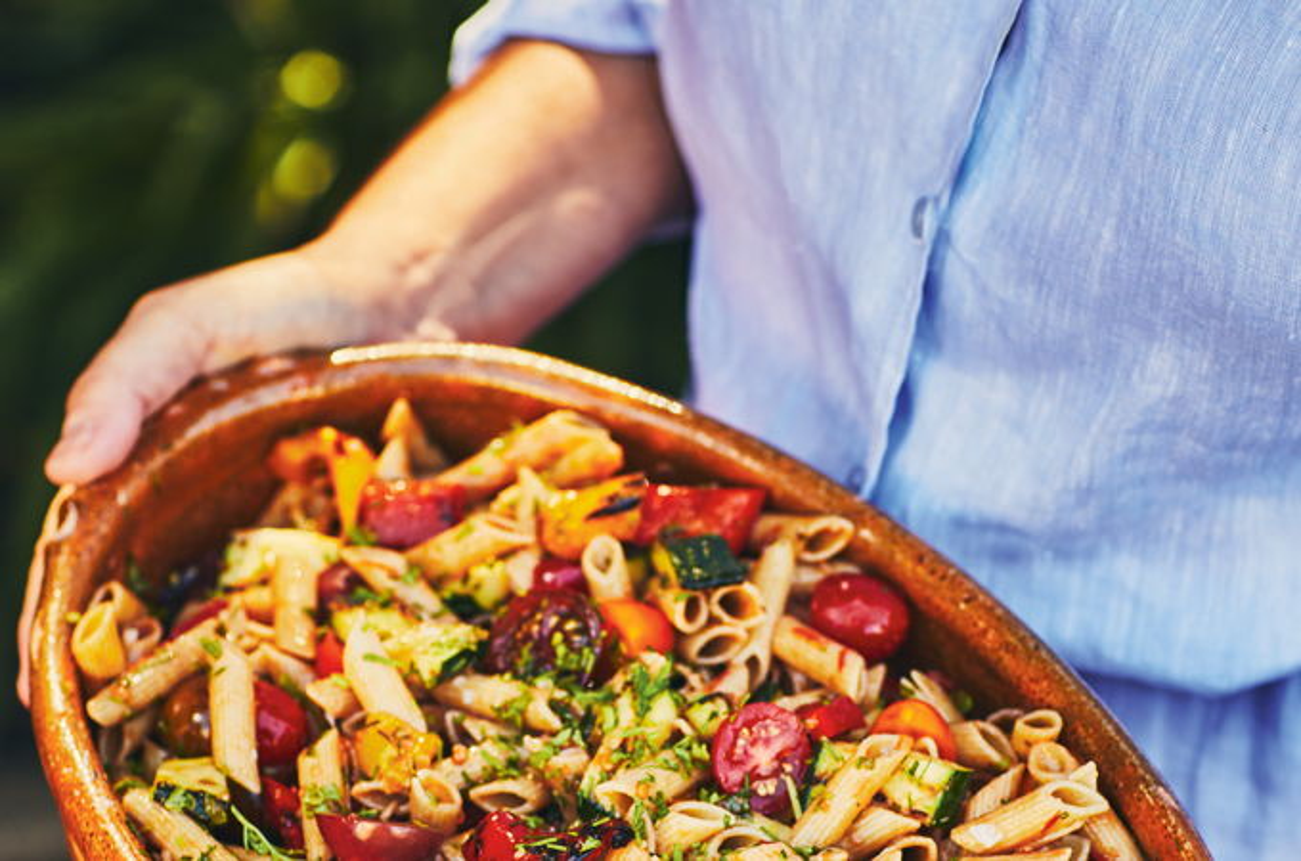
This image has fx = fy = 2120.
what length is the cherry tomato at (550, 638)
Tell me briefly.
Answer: around 1.4 inches
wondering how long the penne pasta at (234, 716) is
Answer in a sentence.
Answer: That's around 1.7 inches.
